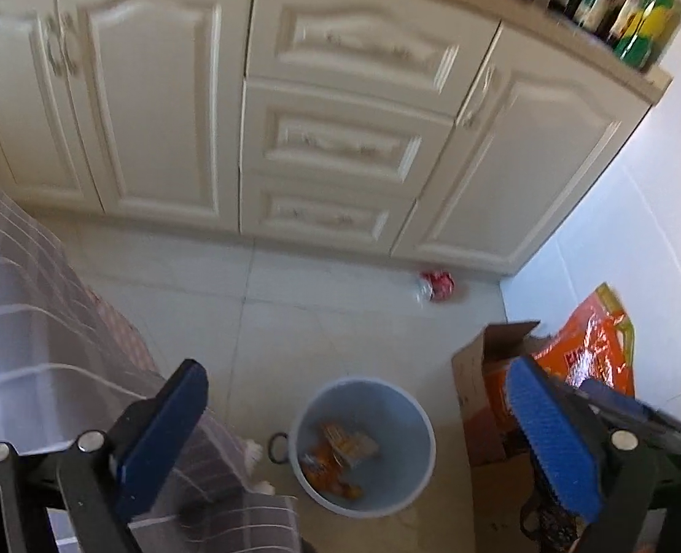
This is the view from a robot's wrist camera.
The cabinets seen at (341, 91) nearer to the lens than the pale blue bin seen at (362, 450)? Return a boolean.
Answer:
True
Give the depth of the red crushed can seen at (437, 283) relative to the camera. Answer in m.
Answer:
Approx. 1.072 m
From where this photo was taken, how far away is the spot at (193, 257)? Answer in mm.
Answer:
Approx. 998 mm
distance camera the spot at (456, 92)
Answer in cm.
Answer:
Approx. 60.9 cm
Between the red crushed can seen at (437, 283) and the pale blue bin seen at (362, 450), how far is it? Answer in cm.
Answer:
Approx. 53.0 cm
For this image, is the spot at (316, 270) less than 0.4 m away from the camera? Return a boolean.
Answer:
False
